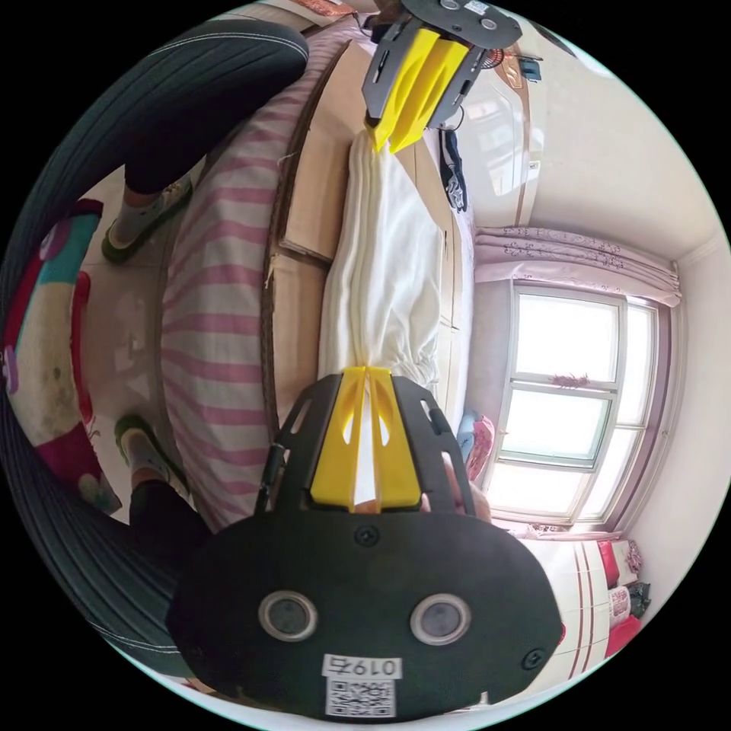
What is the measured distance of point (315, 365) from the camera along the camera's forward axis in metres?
0.227

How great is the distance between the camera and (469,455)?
8.180 feet

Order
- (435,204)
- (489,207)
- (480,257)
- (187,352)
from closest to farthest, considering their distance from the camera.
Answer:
(187,352) → (435,204) → (489,207) → (480,257)

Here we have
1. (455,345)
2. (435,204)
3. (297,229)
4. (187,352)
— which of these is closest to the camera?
(297,229)

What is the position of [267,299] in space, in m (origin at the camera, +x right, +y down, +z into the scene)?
(-0.090, -0.069, 0.179)

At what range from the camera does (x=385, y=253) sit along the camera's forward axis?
266 mm

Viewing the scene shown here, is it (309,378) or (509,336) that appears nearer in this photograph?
(309,378)

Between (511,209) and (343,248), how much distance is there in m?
3.149

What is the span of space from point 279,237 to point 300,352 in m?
0.114

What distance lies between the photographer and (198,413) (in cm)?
20.1

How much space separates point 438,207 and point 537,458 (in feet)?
13.814

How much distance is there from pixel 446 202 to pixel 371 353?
1.105 m

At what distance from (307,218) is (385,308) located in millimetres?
148

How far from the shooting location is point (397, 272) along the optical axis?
0.321 metres

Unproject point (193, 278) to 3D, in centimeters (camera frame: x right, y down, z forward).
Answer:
(-20.2, -11.3, 18.7)

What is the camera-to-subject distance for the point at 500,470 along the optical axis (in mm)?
3244

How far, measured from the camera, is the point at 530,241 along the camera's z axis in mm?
2090

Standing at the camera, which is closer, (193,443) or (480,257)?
(193,443)

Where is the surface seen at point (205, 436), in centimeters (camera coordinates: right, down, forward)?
(-18.6, 7.3, 20.2)

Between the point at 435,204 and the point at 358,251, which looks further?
the point at 435,204

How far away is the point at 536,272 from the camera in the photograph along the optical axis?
2204 mm

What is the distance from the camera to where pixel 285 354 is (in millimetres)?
194

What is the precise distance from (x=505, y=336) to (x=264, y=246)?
3.448m
